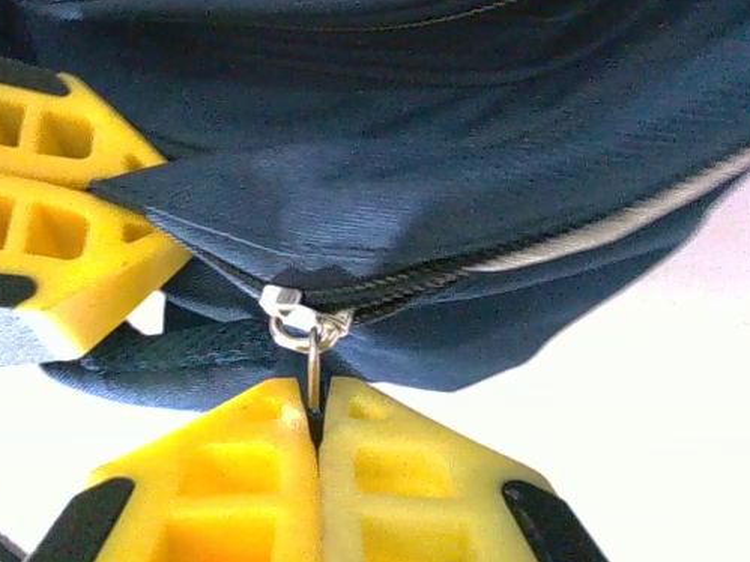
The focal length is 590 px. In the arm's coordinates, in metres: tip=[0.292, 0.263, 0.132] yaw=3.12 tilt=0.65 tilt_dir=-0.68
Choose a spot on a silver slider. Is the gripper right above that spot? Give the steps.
Silver slider: pixel (290, 311)
Where the gripper would land: (402, 352)
Gap right in the image ≈ -0.005 m
Gap up in the image ≈ 0.017 m
Image right, in the arm's axes = (cos(yaw), sin(yaw)) = (cos(3.12), sin(3.12)) = (-1.000, 0.022)
Image up, in the arm's axes = (-sin(yaw), cos(yaw)) = (-0.022, -1.000)
Move = gap right × image right + gap up × image up = -0.005 × (-1.000, 0.022) + 0.017 × (-0.022, -1.000) = (0.005, -0.017) m
Target = tip + move = (0.292, 0.263) + (0.005, -0.017) = (0.297, 0.246) m
Length of the move = √(0.005² + (-0.017)²) = 0.018 m
Lined up (within 0.02 m)? 0.018 < 0.02, so yes
